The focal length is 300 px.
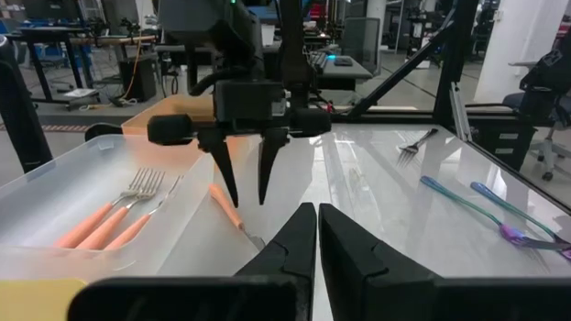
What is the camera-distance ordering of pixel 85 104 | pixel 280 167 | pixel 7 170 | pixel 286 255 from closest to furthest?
pixel 286 255, pixel 280 167, pixel 7 170, pixel 85 104

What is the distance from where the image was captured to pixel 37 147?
1654 millimetres

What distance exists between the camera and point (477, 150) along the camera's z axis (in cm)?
60.0

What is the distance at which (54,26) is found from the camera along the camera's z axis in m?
3.591

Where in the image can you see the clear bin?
[49,193]

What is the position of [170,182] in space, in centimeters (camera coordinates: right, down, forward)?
(-17.9, 3.4, 46.7)

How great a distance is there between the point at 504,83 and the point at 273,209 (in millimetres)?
3804

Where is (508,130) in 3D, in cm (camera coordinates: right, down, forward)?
(61.4, -8.2, 80.2)

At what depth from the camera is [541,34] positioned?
2.936 metres

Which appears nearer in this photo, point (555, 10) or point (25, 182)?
point (25, 182)

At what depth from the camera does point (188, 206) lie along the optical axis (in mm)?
376

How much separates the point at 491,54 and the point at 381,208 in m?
3.800

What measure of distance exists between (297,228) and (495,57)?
4092 millimetres

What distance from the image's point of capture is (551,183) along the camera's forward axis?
199.7 centimetres

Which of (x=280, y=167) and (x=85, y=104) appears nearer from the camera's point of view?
(x=280, y=167)

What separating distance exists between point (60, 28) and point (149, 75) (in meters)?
1.054

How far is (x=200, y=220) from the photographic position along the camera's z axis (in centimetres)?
38.3

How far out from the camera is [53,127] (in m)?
3.321
